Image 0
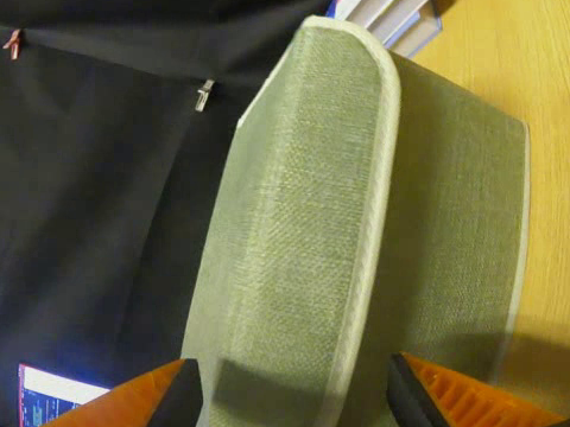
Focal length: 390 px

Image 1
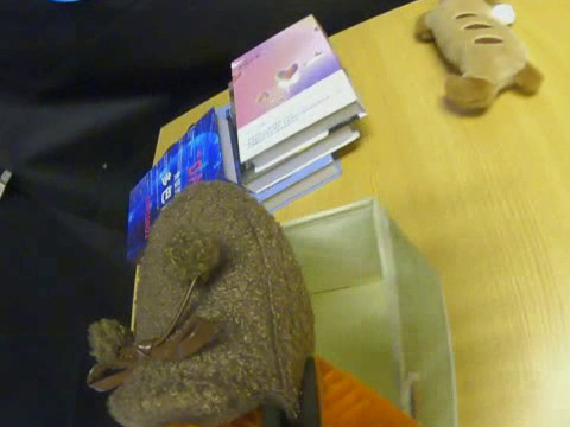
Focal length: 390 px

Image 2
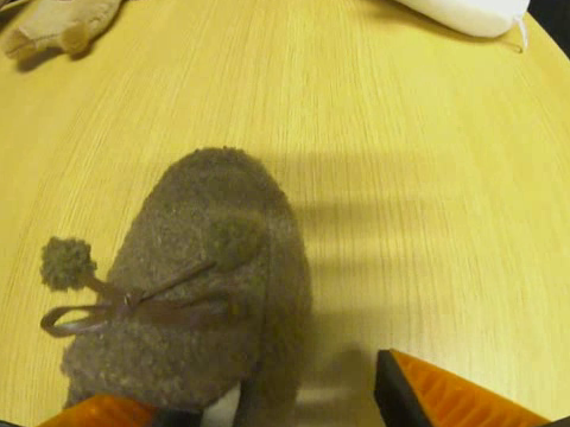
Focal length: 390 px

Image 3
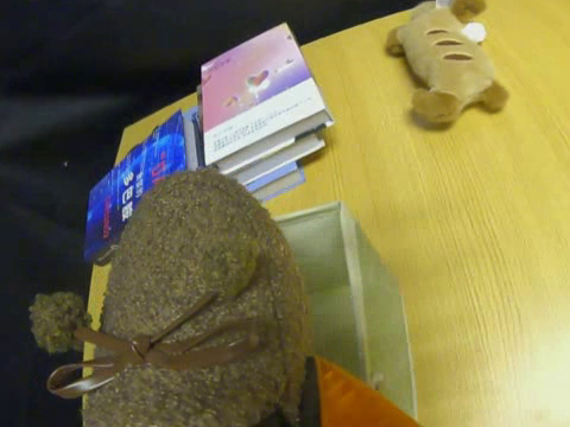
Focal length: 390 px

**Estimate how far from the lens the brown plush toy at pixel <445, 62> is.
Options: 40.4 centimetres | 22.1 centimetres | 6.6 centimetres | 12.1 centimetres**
40.4 centimetres

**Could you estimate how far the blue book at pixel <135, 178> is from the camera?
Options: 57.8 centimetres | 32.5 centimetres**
57.8 centimetres

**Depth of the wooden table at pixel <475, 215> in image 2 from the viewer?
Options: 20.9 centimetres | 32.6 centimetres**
20.9 centimetres

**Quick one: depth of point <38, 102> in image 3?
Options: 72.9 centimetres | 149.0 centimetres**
72.9 centimetres

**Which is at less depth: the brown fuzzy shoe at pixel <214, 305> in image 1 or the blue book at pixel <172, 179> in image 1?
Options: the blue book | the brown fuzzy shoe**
the brown fuzzy shoe

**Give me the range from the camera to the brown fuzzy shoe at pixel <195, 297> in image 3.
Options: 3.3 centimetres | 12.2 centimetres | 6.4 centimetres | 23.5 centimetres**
12.2 centimetres

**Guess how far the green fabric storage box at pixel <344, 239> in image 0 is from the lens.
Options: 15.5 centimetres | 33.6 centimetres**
15.5 centimetres

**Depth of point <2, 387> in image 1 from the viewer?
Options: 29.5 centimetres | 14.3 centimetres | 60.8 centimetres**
60.8 centimetres

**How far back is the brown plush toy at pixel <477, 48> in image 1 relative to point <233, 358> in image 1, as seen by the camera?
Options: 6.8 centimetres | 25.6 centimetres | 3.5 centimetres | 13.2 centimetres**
25.6 centimetres

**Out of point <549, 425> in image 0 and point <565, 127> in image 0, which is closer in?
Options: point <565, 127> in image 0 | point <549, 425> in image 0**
point <549, 425> in image 0

